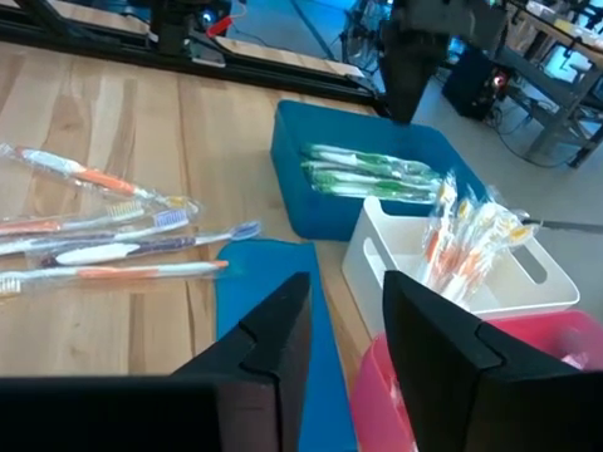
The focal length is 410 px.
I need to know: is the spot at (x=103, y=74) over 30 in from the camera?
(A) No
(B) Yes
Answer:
(A)
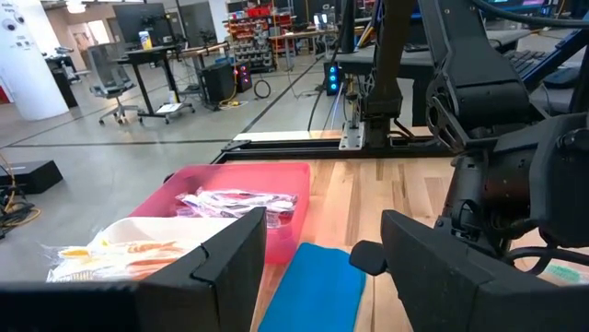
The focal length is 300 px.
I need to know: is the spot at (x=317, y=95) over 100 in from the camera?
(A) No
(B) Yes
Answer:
(B)
